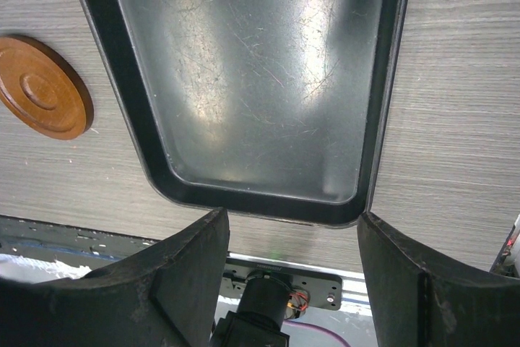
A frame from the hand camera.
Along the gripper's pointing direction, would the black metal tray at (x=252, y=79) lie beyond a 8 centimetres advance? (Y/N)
Y.
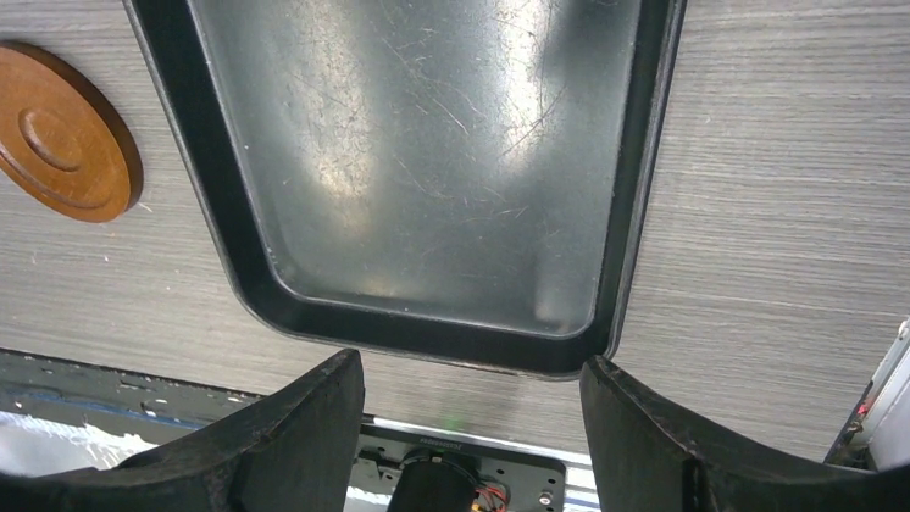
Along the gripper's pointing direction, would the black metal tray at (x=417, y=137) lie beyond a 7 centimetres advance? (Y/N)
Y.
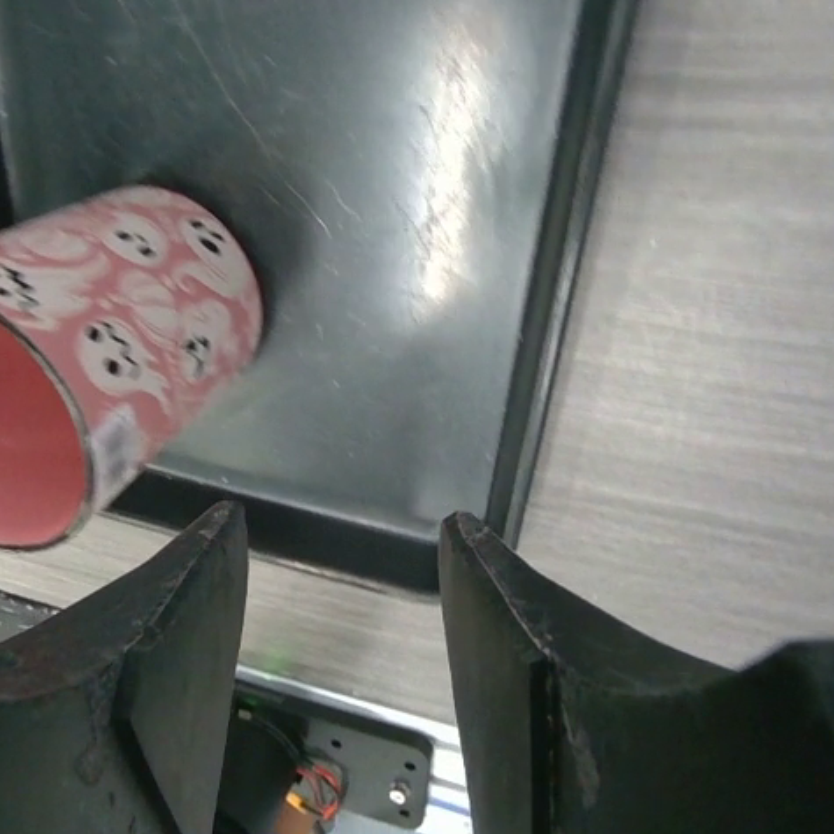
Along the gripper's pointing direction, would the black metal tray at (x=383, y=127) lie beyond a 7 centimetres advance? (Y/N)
Y.
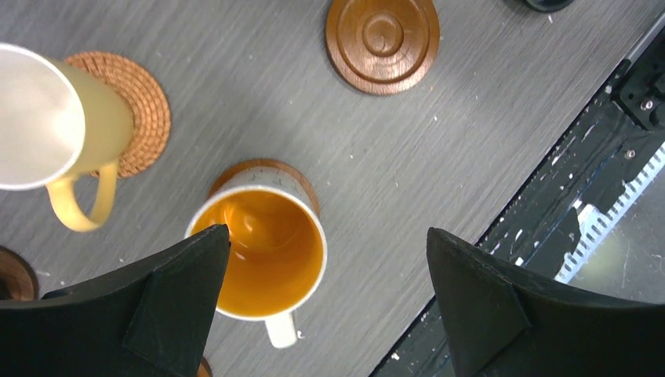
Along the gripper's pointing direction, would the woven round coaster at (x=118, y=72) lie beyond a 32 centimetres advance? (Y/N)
N.
